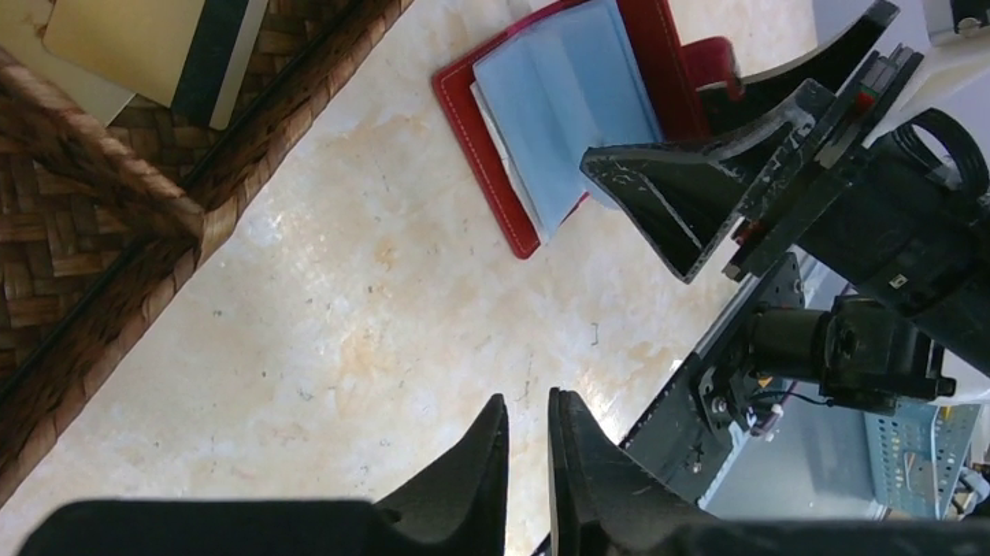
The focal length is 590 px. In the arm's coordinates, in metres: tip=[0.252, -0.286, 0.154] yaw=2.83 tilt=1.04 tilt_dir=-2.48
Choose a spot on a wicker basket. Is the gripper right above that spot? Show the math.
Wicker basket: pixel (93, 208)
Spot straight below the gripper: (306, 355)
Offset right in the image ≈ -0.072 m
Offset up in the image ≈ 0.054 m
Image right, in the arm's axes = (cos(yaw), sin(yaw)) = (cos(2.83), sin(2.83)) = (-0.952, 0.307)
Image up, in the arm's axes = (-sin(yaw), cos(yaw)) = (-0.307, -0.952)
Move = offset right · image right + offset up · image up = -0.072 · (-0.952, 0.307) + 0.054 · (-0.307, -0.952) = (0.052, -0.074) m
Target = tip + move = (0.252, -0.286) + (0.052, -0.074) = (0.304, -0.360) m
Length of the move = √(0.052² + (-0.074)²) = 0.090 m
Lined up (within 0.02 m)? 0.090 ≥ 0.02, so no
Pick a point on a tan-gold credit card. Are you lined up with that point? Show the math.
Tan-gold credit card: pixel (166, 47)
Spot straight below the gripper: (306, 355)
Offset right in the image ≈ -0.050 m
Offset up in the image ≈ 0.111 m
Image right, in the arm's axes = (cos(yaw), sin(yaw)) = (cos(2.83), sin(2.83)) = (-0.952, 0.307)
Image up, in the arm's axes = (-sin(yaw), cos(yaw)) = (-0.307, -0.952)
Move = offset right · image right + offset up · image up = -0.050 · (-0.952, 0.307) + 0.111 · (-0.307, -0.952) = (0.014, -0.121) m
Target = tip + move = (0.252, -0.286) + (0.014, -0.121) = (0.266, -0.407) m
Length of the move = √(0.014² + (-0.121)²) = 0.122 m
Lined up (within 0.02 m)? 0.122 ≥ 0.02, so no
